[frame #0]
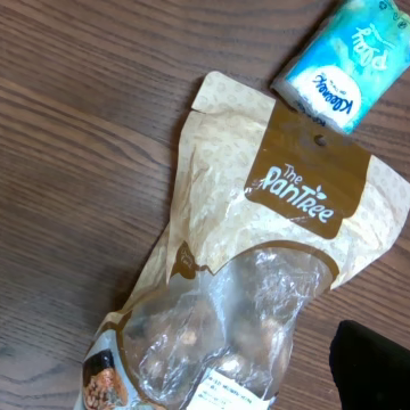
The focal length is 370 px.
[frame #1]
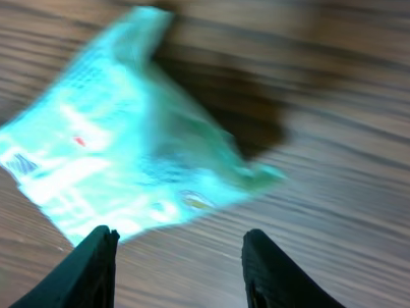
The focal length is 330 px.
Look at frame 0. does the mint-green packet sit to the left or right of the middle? Right.
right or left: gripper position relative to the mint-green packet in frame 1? Right.
